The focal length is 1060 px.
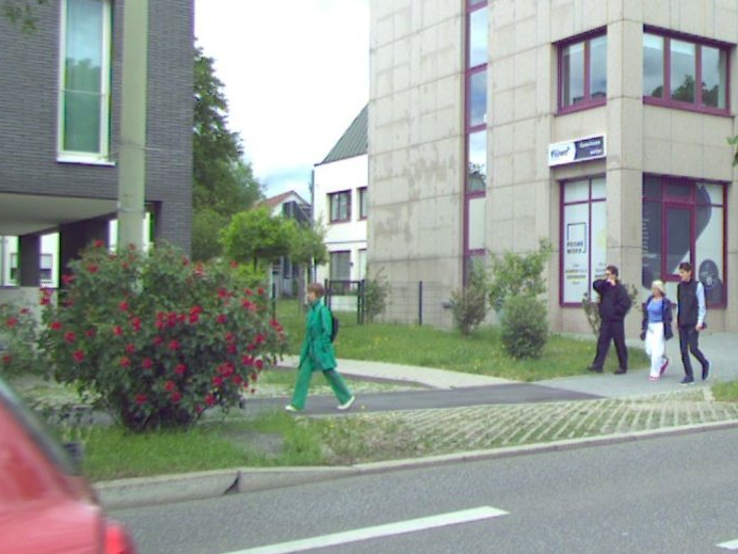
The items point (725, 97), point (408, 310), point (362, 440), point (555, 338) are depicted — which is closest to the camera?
point (362, 440)

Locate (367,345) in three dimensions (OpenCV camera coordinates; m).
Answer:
(0.02, 1.41, 22.78)

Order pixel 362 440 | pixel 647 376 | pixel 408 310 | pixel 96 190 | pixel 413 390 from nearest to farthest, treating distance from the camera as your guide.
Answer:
pixel 362 440 < pixel 413 390 < pixel 647 376 < pixel 96 190 < pixel 408 310

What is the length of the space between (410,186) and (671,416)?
835 inches

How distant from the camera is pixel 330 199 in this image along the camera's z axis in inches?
2444

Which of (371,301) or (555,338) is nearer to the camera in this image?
(555,338)

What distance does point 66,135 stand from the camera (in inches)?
698

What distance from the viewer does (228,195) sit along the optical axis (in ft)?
198

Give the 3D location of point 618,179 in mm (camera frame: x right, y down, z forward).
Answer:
(5602, -2090, 23256)

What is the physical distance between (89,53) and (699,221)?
1428 cm

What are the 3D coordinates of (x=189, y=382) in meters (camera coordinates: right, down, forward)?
(-1.42, 0.83, 8.84)

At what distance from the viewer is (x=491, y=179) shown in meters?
27.7

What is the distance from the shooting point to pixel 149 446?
26.3 feet

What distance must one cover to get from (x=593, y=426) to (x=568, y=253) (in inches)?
612

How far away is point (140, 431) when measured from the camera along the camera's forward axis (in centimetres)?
919

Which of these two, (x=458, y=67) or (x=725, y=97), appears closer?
(x=725, y=97)

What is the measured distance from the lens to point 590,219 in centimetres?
2471

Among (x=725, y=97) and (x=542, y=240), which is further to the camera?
(x=725, y=97)

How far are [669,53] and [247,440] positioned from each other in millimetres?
18598

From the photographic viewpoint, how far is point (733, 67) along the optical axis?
986 inches

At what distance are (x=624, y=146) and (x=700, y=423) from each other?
1378 cm

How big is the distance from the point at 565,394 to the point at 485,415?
329 cm

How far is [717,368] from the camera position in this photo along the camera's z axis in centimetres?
1700
